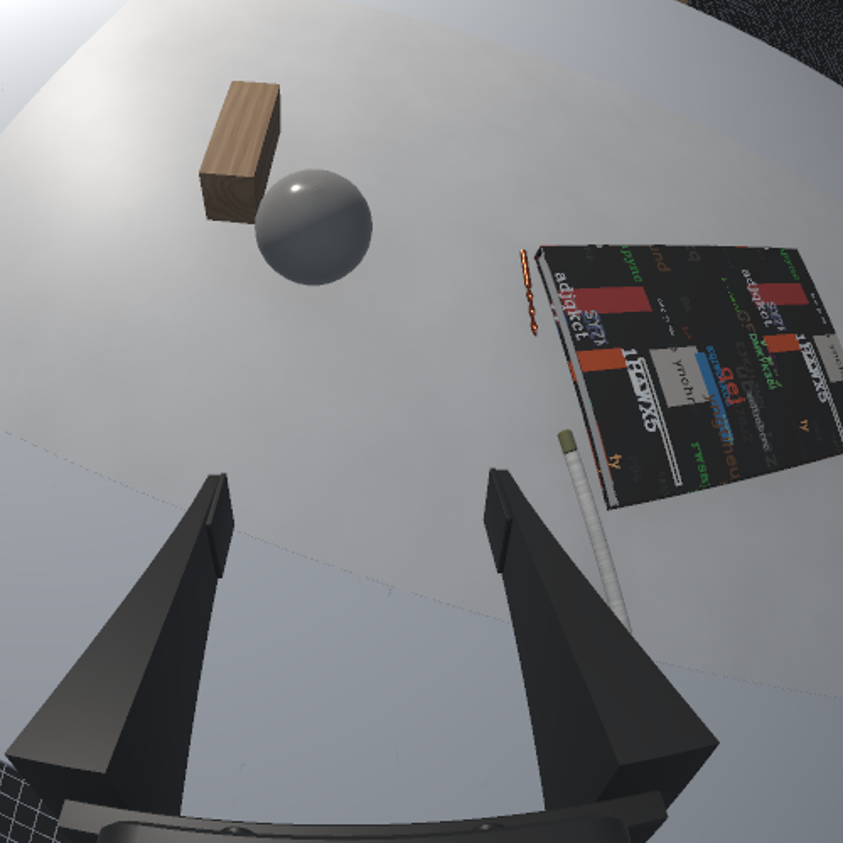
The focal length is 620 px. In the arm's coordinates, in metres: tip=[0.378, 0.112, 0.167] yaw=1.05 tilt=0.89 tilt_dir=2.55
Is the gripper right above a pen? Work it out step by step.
Pen: pixel (594, 526)
Going straight down, the gripper lands at: (335, 554)
Error right in the image ~ 0.118 m
Error up in the image ~ 0.008 m
Image right, in the arm's axes = (cos(yaw), sin(yaw)) = (cos(1.05), sin(1.05)) = (0.498, 0.867)
Image up, in the arm's axes = (-sin(yaw), cos(yaw)) = (-0.867, 0.498)
Move = error right * image right + error up * image up = 0.118 * (0.498, 0.867) + 0.008 * (-0.867, 0.498) = (0.052, 0.106) m
Target = tip + move = (0.378, 0.112) + (0.052, 0.106) = (0.430, 0.218) m
Distance to move = sqrt(0.052**2 + 0.106**2) = 0.118 m
Lined up (within 0.02 m)? 0.118 >= 0.02, so no
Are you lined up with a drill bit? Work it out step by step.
Drill bit: pixel (528, 292)
Going straight down, the gripper lands at: (335, 554)
Error right in the image ~ 0.102 m
Error up in the image ~ 0.135 m
Image right, in the arm's axes = (cos(yaw), sin(yaw)) = (cos(1.05), sin(1.05)) = (0.498, 0.867)
Image up, in the arm's axes = (-sin(yaw), cos(yaw)) = (-0.867, 0.498)
Move = error right * image right + error up * image up = 0.102 * (0.498, 0.867) + 0.135 * (-0.867, 0.498) = (-0.066, 0.156) m
Target = tip + move = (0.378, 0.112) + (-0.066, 0.156) = (0.312, 0.268) m
Distance to move = sqrt((-0.066)**2 + 0.156**2) = 0.169 m
Lined up (within 0.02 m)? 0.169 >= 0.02, so no
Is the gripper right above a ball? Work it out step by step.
Ball: pixel (314, 226)
Going straight down, the gripper lands at: (335, 554)
Error right in the image ~ -0.012 m
Error up in the image ~ 0.132 m
Image right, in the arm's axes = (cos(yaw), sin(yaw)) = (cos(1.05), sin(1.05)) = (0.498, 0.867)
Image up, in the arm's axes = (-sin(yaw), cos(yaw)) = (-0.867, 0.498)
Move = error right * image right + error up * image up = -0.012 * (0.498, 0.867) + 0.132 * (-0.867, 0.498) = (-0.120, 0.055) m
Target = tip + move = (0.378, 0.112) + (-0.120, 0.055) = (0.258, 0.167) m
Distance to move = sqrt((-0.120)**2 + 0.055**2) = 0.132 m
Lined up (within 0.02 m)? 0.132 >= 0.02, so no
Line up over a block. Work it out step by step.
Block: pixel (241, 152)
Going straight down, the gripper lands at: (335, 554)
Error right in the image ~ -0.051 m
Error up in the image ~ 0.191 m
Image right, in the arm's axes = (cos(yaw), sin(yaw)) = (cos(1.05), sin(1.05)) = (0.498, 0.867)
Image up, in the arm's axes = (-sin(yaw), cos(yaw)) = (-0.867, 0.498)
Move = error right * image right + error up * image up = -0.051 * (0.498, 0.867) + 0.191 * (-0.867, 0.498) = (-0.191, 0.051) m
Target = tip + move = (0.378, 0.112) + (-0.191, 0.051) = (0.187, 0.163) m
Distance to move = sqrt((-0.191)**2 + 0.051**2) = 0.198 m
Lined up to begin with (within 0.02 m)? 0.198 >= 0.02, so no
